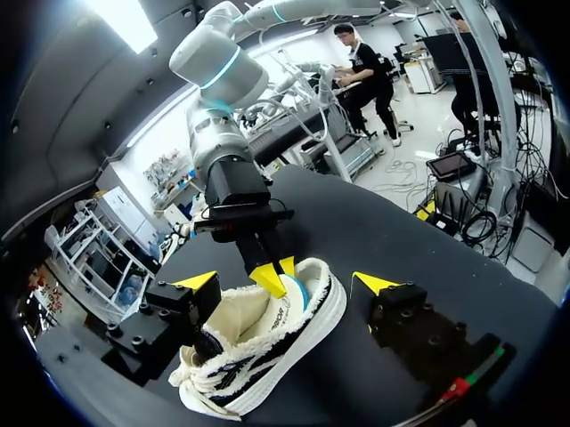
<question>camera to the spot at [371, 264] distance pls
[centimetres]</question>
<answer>20.2 cm</answer>
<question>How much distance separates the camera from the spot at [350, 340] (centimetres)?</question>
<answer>14.7 cm</answer>
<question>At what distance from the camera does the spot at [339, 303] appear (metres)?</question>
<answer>0.143 m</answer>
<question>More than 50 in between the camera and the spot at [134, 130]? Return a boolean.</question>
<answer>True</answer>
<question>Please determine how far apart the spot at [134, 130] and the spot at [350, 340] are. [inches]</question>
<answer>205.9 in</answer>
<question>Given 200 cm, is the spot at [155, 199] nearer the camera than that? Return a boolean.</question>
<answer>False</answer>
